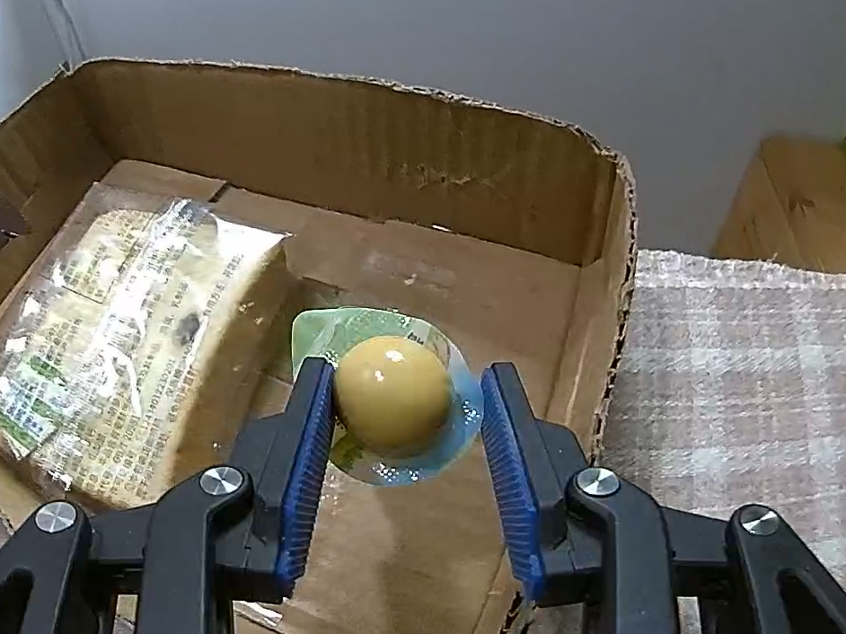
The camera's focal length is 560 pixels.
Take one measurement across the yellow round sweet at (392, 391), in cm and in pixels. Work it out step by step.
Physical span ≈ 2.6 cm
Endpoints: (392, 336), (392, 456)
Apparent span = 456 − 336 = 120 px
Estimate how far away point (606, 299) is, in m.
0.14
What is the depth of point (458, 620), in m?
0.13
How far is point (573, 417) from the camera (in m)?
0.14
